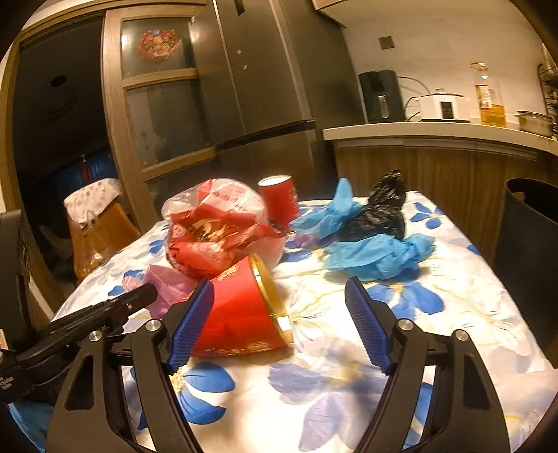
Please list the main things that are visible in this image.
Robot gripper, table with floral cloth, crumpled bags, red boxy item, red cylinder, refrigerator, counter, glass-paned door
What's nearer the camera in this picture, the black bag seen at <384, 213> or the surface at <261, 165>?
black bag seen at <384, 213>
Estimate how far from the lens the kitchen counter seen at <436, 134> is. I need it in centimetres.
54.7
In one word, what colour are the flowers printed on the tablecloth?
Blue
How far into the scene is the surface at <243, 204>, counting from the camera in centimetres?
20.5
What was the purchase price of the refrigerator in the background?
The image does not show its price.
